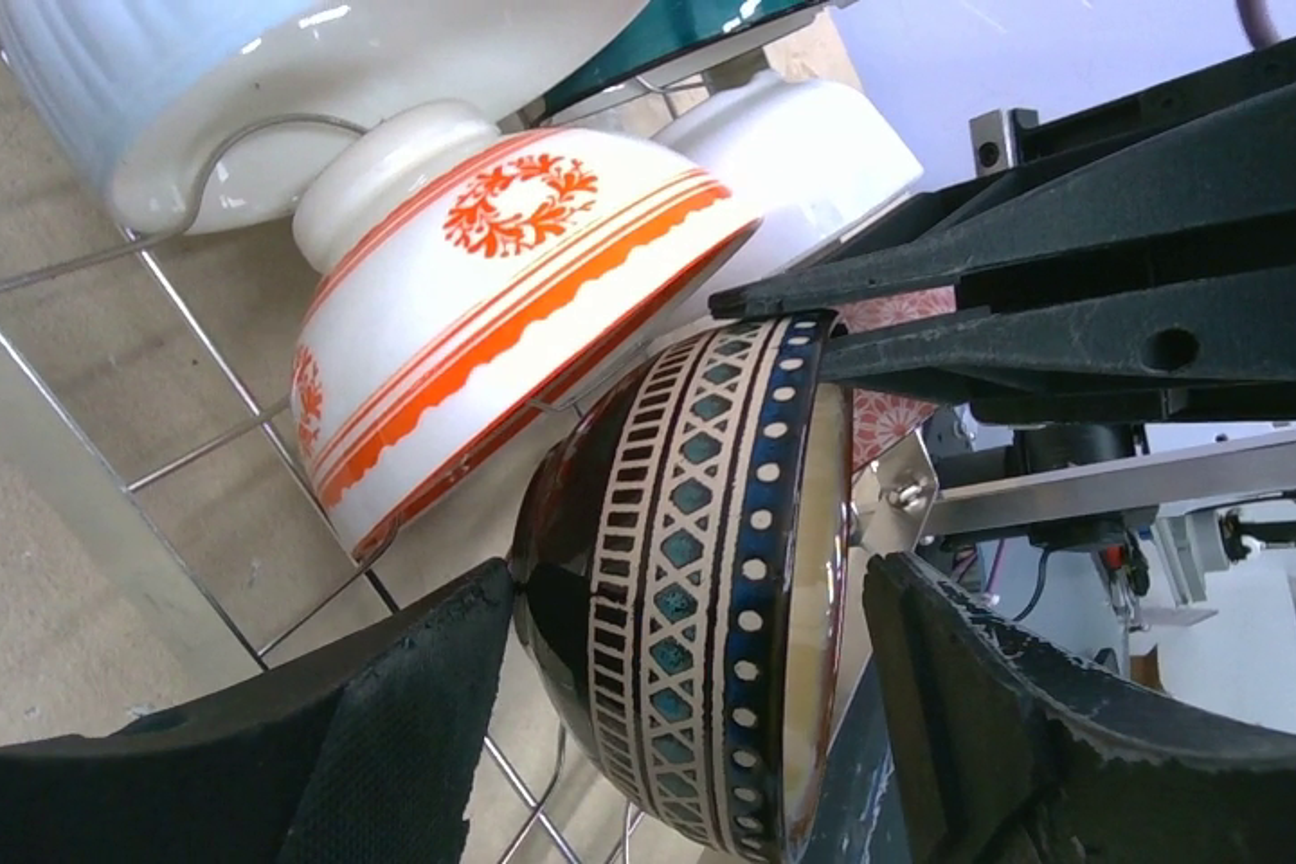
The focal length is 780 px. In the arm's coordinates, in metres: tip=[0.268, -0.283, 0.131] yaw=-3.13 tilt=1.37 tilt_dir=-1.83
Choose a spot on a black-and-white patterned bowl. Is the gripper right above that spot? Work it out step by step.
Black-and-white patterned bowl: pixel (683, 531)
Going straight down, the gripper lands at: (369, 630)
Error right in the picture ~ -0.022 m, ignoring height (the point only appears right of the landing spot because of the viewpoint)
Error up in the picture ~ -0.001 m
Picture right, in the arm's axes = (cos(yaw), sin(yaw)) = (cos(-3.13), sin(-3.13)) = (-1.000, -0.012)
Picture up, in the arm's axes = (-sin(yaw), cos(yaw)) = (0.012, -1.000)
Move = error right * picture right + error up * picture up = -0.022 * (-1.000, -0.012) + (-0.001) * (0.012, -1.000) = (0.022, 0.001) m
New position = tip + move = (0.268, -0.283) + (0.022, 0.001) = (0.290, -0.282) m
Length of the move = sqrt(0.022**2 + 0.001**2) = 0.022 m
Lined up (within 0.02 m)? 0.022 >= 0.02, so no
